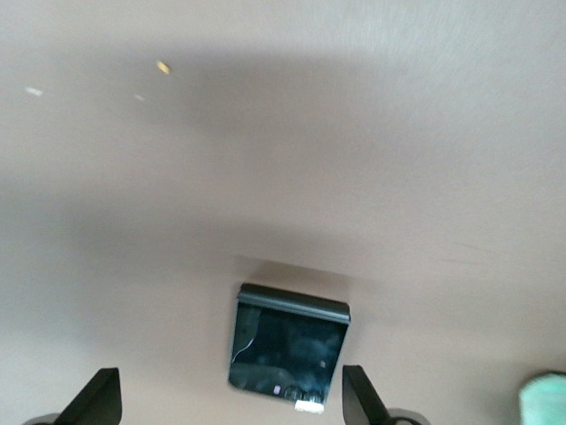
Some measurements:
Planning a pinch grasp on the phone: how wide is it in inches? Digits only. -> 2.7
